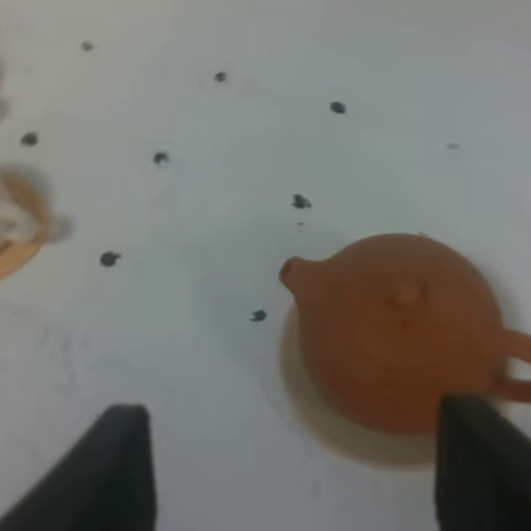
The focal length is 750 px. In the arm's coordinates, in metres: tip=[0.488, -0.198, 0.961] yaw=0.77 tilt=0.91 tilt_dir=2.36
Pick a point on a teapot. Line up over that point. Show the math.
Teapot: pixel (396, 332)
Spot straight below the gripper: below the picture
Offset right in the picture ≈ 0.045 m
Offset up in the picture ≈ 0.083 m
Picture right, in the arm's axes = (cos(yaw), sin(yaw)) = (cos(0.77), sin(0.77)) = (0.718, 0.696)
Picture up, in the arm's axes = (-sin(yaw), cos(yaw)) = (-0.696, 0.718)
Move = offset right × picture right + offset up × picture up = 0.045 × (0.718, 0.696) + 0.083 × (-0.696, 0.718) = (-0.025, 0.091) m
New position = tip + move = (0.488, -0.198) + (-0.025, 0.091) = (0.463, -0.107) m
Length of the move = √((-0.025)² + 0.091²) = 0.094 m
Lined up to begin with (within 0.02 m)? 0.094 ≥ 0.02, so no
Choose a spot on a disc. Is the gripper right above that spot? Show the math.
Disc: pixel (355, 440)
Spot straight below the gripper: below the picture
Offset right in the picture ≈ 0.032 m
Offset up in the picture ≈ 0.058 m
Picture right, in the arm's axes = (cos(yaw), sin(yaw)) = (cos(0.77), sin(0.77)) = (0.718, 0.696)
Picture up, in the arm's axes = (-sin(yaw), cos(yaw)) = (-0.696, 0.718)
Move = offset right × picture right + offset up × picture up = 0.032 × (0.718, 0.696) + 0.058 × (-0.696, 0.718) = (-0.017, 0.064) m
New position = tip + move = (0.488, -0.198) + (-0.017, 0.064) = (0.471, -0.134) m
Length of the move = √((-0.017)² + 0.064²) = 0.066 m
Lined up (within 0.02 m)? 0.066 ≥ 0.02, so no
